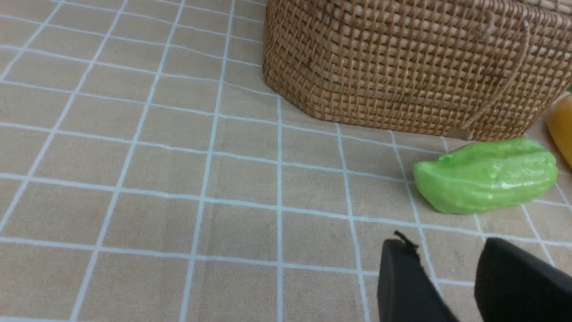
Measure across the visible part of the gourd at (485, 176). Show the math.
Real span: about 4.9 cm
Edges: (478, 142), (493, 209)
Span in pixels = sqrt((493 - 478)^2 + (209 - 142)^2) = 69 px
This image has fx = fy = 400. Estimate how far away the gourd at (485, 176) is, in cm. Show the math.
Depth = focal length * real span / span in pixels = 400 * 4.9 / 69 = 28.4 cm
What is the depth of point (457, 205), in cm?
26.7
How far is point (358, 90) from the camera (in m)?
0.302
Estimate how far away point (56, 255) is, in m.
0.195
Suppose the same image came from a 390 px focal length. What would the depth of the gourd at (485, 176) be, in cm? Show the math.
Depth = focal length * real span / span in pixels = 390 * 4.9 / 69 = 27.7 cm
